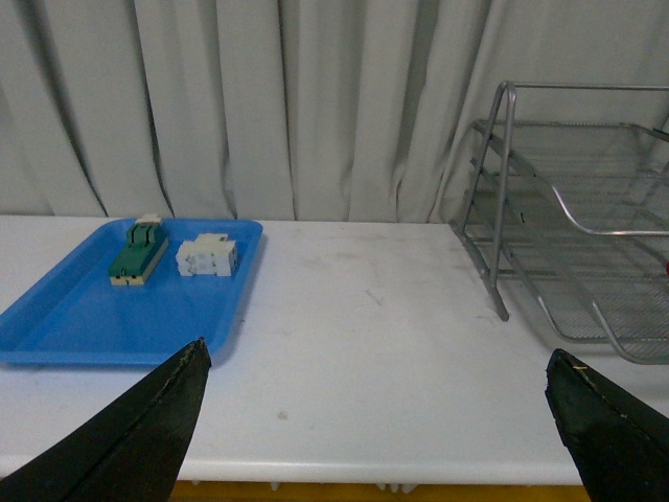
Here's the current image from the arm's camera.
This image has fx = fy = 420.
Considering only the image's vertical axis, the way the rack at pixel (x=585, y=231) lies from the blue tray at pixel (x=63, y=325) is up.
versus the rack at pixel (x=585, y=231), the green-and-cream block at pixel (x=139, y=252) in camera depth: farther
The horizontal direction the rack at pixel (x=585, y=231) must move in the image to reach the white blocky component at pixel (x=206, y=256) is left.
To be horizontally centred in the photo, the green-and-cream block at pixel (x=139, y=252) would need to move right.
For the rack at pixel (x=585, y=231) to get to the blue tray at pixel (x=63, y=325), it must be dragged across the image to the left.
